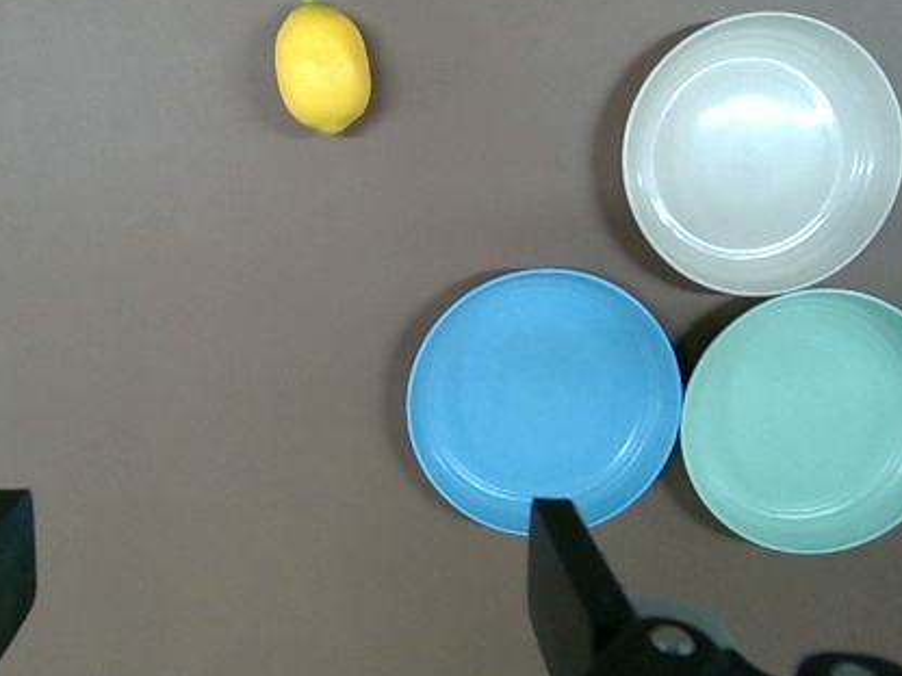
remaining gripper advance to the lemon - 38.8 centimeters
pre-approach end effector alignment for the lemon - right 0.0 centimeters; up 13.5 centimeters
